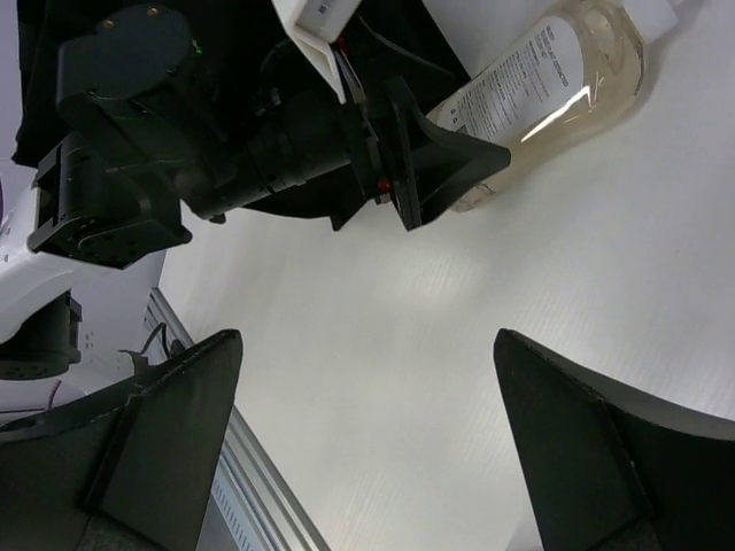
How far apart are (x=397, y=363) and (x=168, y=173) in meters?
0.26

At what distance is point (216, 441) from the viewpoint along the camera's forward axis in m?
0.13

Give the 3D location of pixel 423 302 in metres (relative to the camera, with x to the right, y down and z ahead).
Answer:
(0.046, 0.020, 0.405)

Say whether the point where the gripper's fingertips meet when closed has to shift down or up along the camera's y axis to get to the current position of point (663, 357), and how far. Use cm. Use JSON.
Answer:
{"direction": "down", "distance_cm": 2.6}

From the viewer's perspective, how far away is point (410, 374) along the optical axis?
40.6 centimetres

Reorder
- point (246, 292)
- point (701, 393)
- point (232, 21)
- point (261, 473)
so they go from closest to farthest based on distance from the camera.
point (701, 393) < point (232, 21) < point (261, 473) < point (246, 292)

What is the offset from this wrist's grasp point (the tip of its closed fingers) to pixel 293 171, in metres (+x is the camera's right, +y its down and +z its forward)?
(-0.045, -0.084, 0.120)

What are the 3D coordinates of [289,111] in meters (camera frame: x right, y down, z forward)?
(-0.047, -0.097, 0.258)

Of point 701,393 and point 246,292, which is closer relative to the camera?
point 701,393

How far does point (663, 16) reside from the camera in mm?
256

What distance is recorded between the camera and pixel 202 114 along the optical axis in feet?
0.69

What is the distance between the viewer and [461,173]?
0.29 metres

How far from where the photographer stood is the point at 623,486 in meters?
0.07

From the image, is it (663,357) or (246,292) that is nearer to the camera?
(663,357)

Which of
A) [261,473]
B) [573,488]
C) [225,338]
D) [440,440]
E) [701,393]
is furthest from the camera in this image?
[261,473]

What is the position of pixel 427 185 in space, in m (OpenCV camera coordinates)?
(0.035, -0.059, 0.281)

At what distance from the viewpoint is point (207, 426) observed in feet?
0.39

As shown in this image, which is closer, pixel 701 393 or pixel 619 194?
pixel 701 393

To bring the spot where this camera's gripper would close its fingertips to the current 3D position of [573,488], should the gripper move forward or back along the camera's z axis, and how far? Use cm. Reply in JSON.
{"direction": "back", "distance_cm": 5.7}

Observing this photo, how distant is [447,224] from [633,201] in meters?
0.15

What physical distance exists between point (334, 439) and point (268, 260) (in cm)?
26.4

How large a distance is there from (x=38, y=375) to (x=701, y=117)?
0.58m

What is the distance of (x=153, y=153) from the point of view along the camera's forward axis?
219 millimetres

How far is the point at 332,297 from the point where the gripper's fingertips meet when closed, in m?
0.35

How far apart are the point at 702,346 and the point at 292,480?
435 mm

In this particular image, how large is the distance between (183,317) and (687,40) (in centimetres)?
80.7

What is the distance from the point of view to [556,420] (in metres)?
0.10
